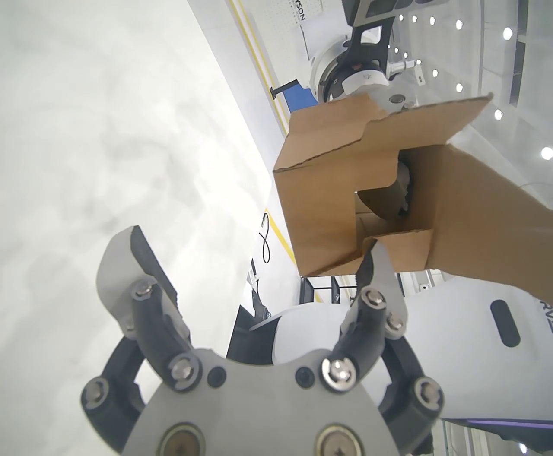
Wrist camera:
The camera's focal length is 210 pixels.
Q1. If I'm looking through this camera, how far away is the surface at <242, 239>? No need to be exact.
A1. 0.51 m

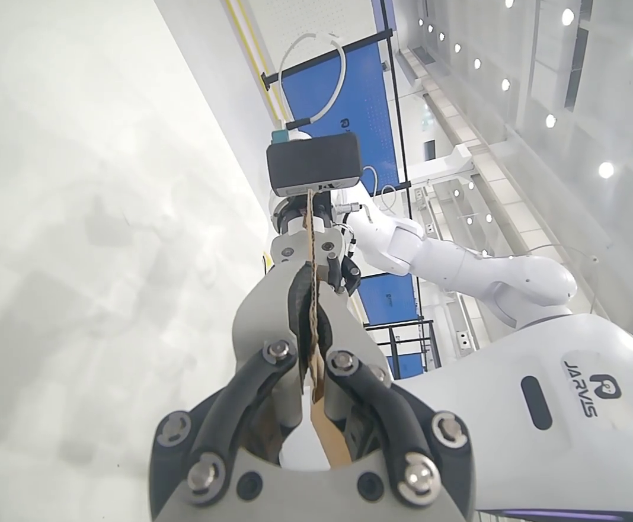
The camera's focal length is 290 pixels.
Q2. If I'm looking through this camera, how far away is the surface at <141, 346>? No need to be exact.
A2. 0.31 m

